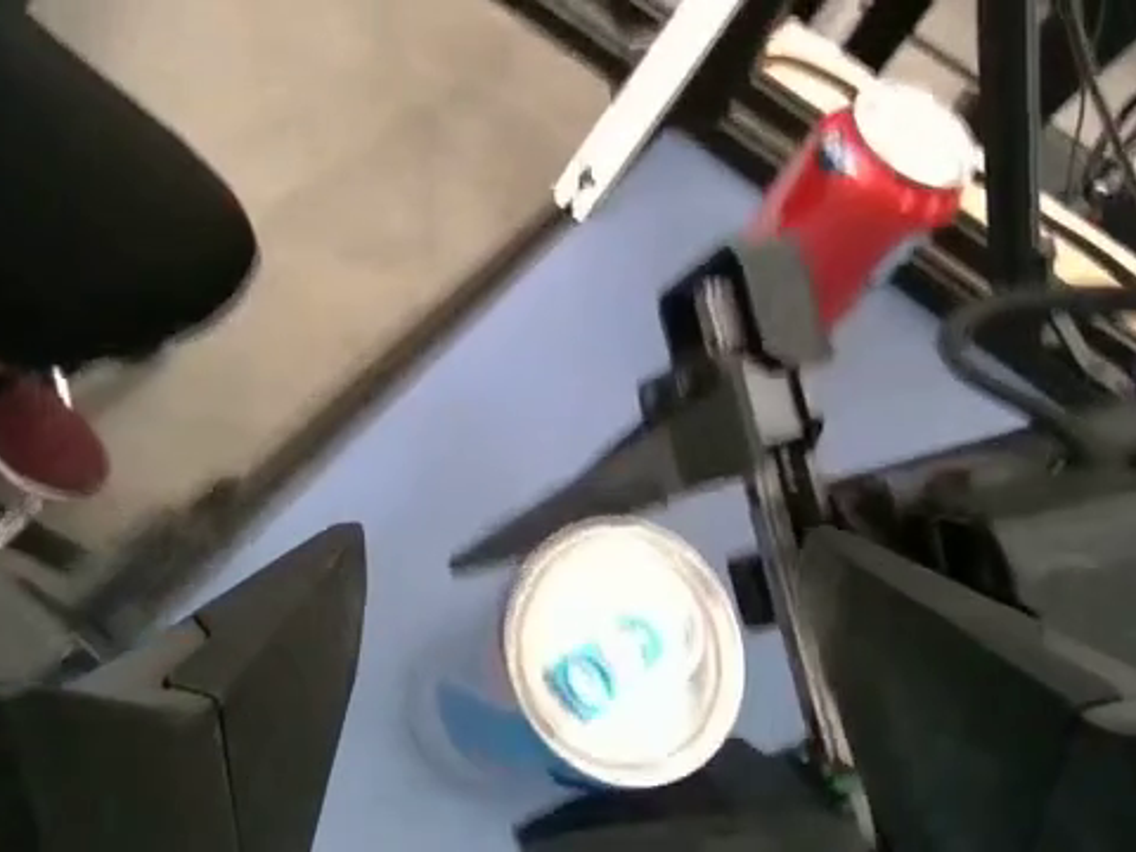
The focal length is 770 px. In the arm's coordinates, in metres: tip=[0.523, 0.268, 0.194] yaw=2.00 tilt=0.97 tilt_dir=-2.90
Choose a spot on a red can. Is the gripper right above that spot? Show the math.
Red can: pixel (865, 190)
Where the gripper would land: (507, 661)
Error right in the picture ≈ 0.141 m
Error up in the picture ≈ 0.195 m
Picture right, in the arm's axes = (cos(yaw), sin(yaw)) = (cos(2.00), sin(2.00)) = (-0.416, 0.909)
Picture up, in the arm's axes = (-sin(yaw), cos(yaw)) = (-0.909, -0.416)
Move = error right · picture right + error up · picture up = 0.141 · (-0.416, 0.909) + 0.195 · (-0.909, -0.416) = (-0.236, 0.047) m
Goal = tip + move = (0.523, 0.268) + (-0.236, 0.047) = (0.287, 0.315) m
Length of the move = √((-0.236)² + 0.047²) = 0.241 m
Lined up (within 0.02 m)? 0.241 ≥ 0.02, so no
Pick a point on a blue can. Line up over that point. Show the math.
Blue can: pixel (581, 696)
Where the gripper would land: (507, 661)
Error right in the picture ≈ 0.014 m
Error up in the picture ≈ -0.006 m
Picture right, in the arm's axes = (cos(yaw), sin(yaw)) = (cos(2.00), sin(2.00)) = (-0.416, 0.909)
Picture up, in the arm's axes = (-sin(yaw), cos(yaw)) = (-0.909, -0.416)
Move = error right · picture right + error up · picture up = 0.014 · (-0.416, 0.909) + (-0.006) · (-0.909, -0.416) = (0.000, 0.015) m
Goal = tip + move = (0.523, 0.268) + (0.000, 0.015) = (0.523, 0.283) m
Length of the move = √(0.000² + 0.015²) = 0.015 m
Lined up before moving (within 0.02 m)? 0.015 < 0.02, so yes
